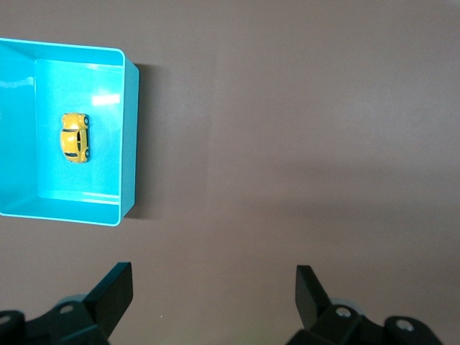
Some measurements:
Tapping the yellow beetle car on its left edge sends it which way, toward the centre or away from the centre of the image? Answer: Toward the centre
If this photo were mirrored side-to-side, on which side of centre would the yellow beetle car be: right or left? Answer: Right
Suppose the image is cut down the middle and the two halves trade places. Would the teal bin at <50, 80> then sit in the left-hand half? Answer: No
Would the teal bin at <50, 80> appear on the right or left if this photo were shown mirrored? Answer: Right
